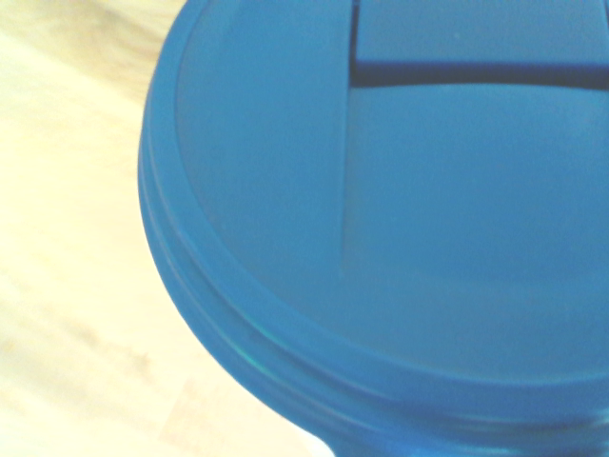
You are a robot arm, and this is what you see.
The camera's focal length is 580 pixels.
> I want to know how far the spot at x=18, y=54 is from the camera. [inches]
Looks like 15.8 inches.
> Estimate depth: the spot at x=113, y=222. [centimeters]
Around 40.4 centimeters.
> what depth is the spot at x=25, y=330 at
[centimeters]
It's roughly 39.7 centimeters from the lens.
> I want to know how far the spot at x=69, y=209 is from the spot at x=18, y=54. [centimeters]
Roughly 11.2 centimeters in a straight line.
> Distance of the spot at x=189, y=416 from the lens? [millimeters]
I'd estimate 402 millimeters.
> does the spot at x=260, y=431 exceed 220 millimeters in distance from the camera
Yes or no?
Yes.
